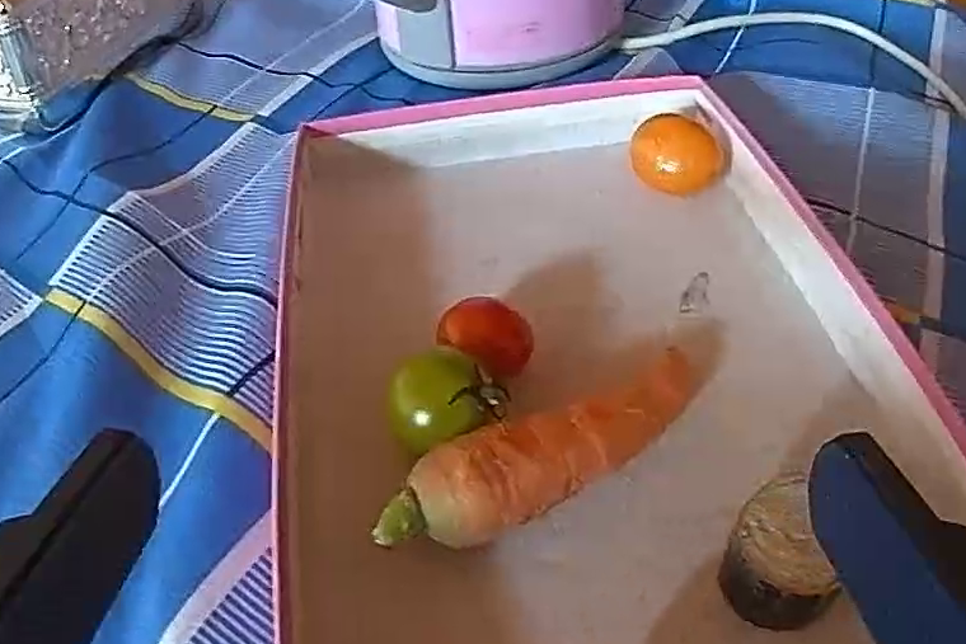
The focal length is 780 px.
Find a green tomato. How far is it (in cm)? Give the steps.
Location: (442, 395)
Edges: (390, 419), (482, 372)
Apparent size = sqrt((482 - 390)**2 + (419 - 372)**2) = 103 px
Actual size ~ 2.9 cm
Distance from the camera = focal length * actual size / apparent size = 780 * 2.9 / 103 = 22.0 cm
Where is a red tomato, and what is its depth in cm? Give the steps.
Location: (478, 327)
Edges: (448, 307), (528, 360)
Apparent size = sqrt((528 - 448)**2 + (360 - 307)**2) = 96 px
Actual size ~ 3.0 cm
Distance from the camera = focal length * actual size / apparent size = 780 * 3.0 / 96 = 24.4 cm
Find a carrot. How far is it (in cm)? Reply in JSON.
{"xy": [500, 475], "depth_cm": 18.9}
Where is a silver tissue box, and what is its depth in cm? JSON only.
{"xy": [27, 33], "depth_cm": 38.4}
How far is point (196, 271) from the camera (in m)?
0.30
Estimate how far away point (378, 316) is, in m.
0.27
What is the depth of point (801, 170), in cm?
33.7
